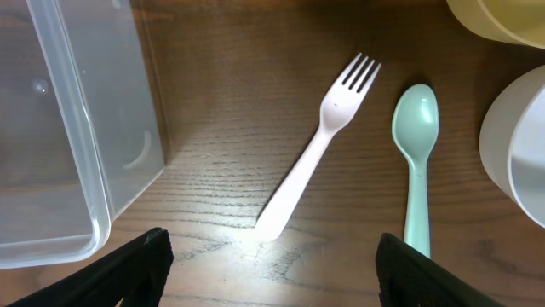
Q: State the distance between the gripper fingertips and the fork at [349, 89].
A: 14.5 centimetres
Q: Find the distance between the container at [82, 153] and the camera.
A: 11.7 centimetres
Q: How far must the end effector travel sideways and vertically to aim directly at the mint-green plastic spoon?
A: right 10.3 centimetres; up 1.0 centimetres
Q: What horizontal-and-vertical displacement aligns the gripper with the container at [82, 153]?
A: left 8.0 centimetres; up 2.2 centimetres
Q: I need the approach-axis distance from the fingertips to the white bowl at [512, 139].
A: 8.0 centimetres
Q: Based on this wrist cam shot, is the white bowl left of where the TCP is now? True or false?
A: false
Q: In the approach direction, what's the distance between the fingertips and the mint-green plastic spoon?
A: 11.7 centimetres
